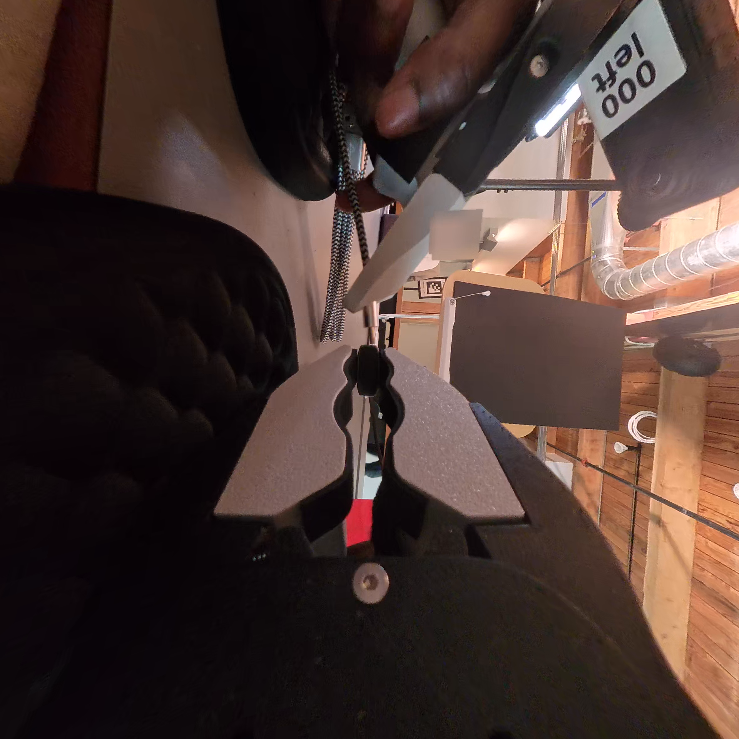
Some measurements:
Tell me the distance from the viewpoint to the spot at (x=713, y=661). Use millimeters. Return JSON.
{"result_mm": 2503}

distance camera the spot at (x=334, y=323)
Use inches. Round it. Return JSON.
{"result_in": 10}

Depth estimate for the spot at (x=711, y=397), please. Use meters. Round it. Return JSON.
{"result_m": 2.70}

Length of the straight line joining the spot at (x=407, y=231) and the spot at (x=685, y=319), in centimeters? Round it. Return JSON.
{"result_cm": 262}

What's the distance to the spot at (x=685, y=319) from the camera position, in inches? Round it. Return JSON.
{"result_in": 74}

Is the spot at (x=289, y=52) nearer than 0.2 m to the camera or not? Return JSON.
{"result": true}

